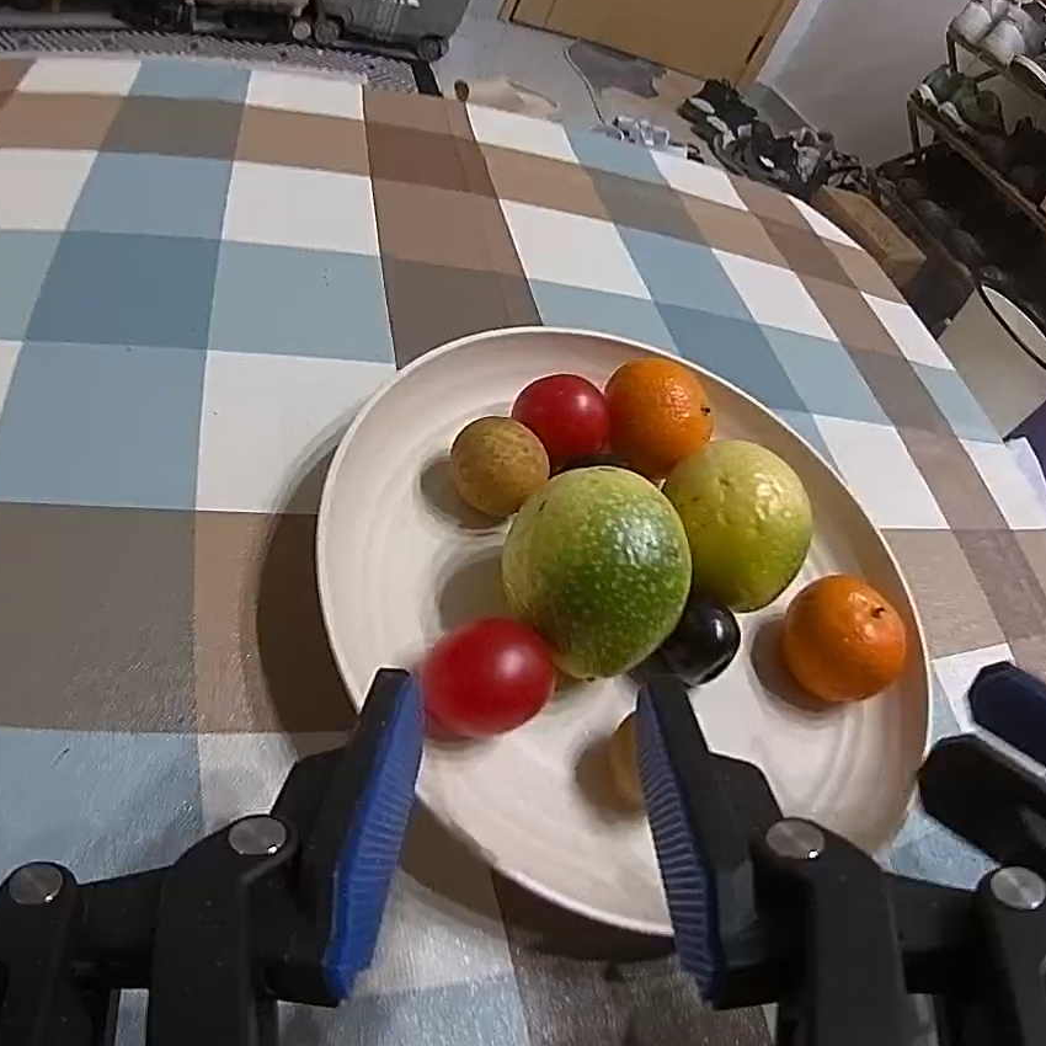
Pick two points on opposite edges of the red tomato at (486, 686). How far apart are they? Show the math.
Physical size ≈ 2.6 cm
Edges: (466, 625), (502, 733)
Size in pixels = √((502 − 466)² + (733 − 625)²) = 114 px
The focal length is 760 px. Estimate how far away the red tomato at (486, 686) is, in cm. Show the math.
Distance = focal length × physical size ÷ size in pixels = 760 × 2.6 ÷ 114 = 17.3 cm
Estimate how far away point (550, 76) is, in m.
1.736
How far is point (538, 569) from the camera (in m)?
0.179
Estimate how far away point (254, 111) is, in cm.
33.3
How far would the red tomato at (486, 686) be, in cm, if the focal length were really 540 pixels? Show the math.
Distance = focal length × physical size ÷ size in pixels = 540 × 2.6 ÷ 114 = 12.3 cm
